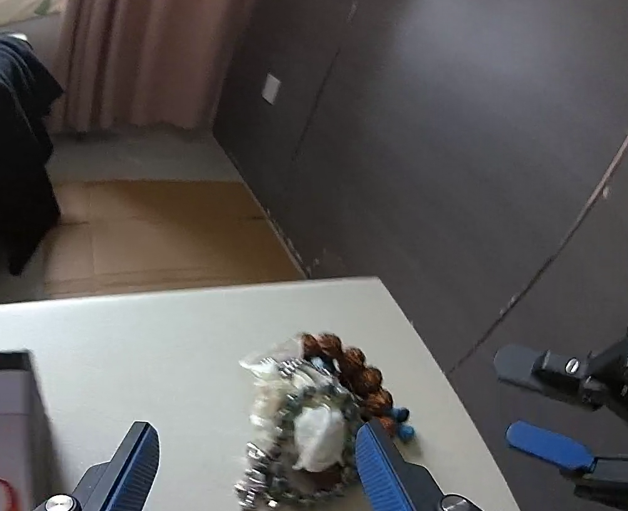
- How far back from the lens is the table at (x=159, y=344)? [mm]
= 223
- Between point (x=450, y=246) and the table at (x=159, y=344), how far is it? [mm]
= 584
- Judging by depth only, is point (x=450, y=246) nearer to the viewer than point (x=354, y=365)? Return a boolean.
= False
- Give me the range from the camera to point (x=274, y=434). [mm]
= 181
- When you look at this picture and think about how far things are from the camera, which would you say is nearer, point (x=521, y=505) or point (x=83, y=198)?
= point (x=521, y=505)
